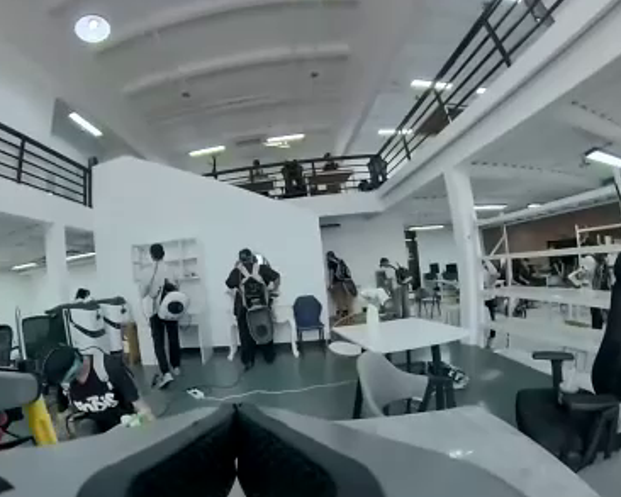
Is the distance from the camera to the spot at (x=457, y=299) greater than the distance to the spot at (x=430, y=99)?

yes

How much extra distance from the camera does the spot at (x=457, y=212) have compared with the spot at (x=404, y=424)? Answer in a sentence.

The gap is 2.82 m.

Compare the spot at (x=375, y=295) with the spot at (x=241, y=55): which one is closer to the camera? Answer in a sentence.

That's the spot at (x=375, y=295).

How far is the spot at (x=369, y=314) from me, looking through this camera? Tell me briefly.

Roughly 1.56 m from the viewpoint.

